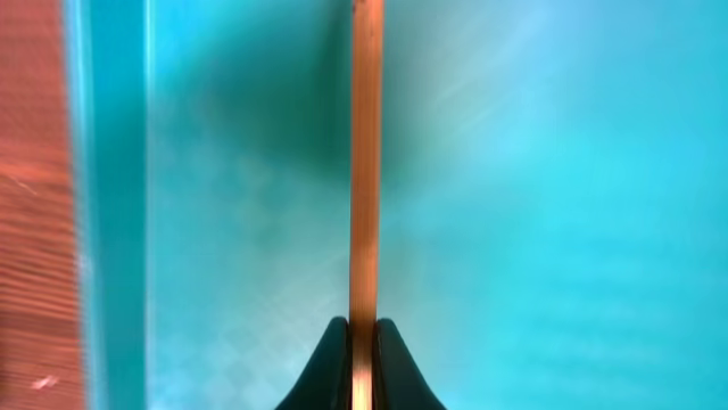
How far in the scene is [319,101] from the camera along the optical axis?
0.122 meters

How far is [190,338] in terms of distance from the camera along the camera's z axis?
146mm

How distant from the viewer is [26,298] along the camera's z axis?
0.146 metres

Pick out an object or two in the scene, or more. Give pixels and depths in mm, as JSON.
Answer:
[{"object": "chopstick", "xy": [364, 171], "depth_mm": 93}, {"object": "teal tray", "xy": [546, 228], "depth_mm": 132}]

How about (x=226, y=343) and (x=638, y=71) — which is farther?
(x=226, y=343)

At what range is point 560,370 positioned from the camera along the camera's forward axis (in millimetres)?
148

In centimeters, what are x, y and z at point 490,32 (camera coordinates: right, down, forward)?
(4.1, -5.4, 11.5)

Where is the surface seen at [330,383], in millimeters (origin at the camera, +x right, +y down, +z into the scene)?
(-5, 30, 62)

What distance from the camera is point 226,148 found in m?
0.126

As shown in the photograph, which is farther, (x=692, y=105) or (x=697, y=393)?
(x=697, y=393)

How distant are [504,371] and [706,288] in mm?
81

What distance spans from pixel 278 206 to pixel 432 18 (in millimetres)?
80

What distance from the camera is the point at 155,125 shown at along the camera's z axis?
0.124m

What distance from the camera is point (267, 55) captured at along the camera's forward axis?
0.386 feet

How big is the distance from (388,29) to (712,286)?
5.98 inches

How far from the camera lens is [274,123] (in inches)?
4.87

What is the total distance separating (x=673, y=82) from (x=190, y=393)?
0.212 meters
